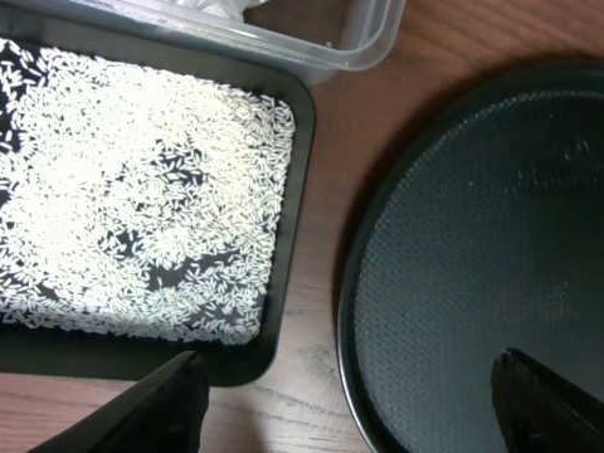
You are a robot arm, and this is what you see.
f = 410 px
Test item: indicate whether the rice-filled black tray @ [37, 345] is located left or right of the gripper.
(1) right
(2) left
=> 2
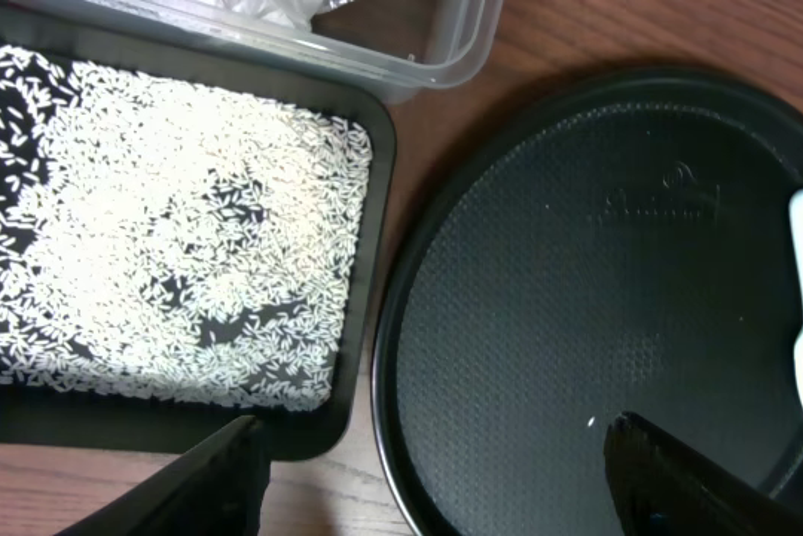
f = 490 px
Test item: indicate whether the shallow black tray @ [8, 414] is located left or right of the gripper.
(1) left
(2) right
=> 1
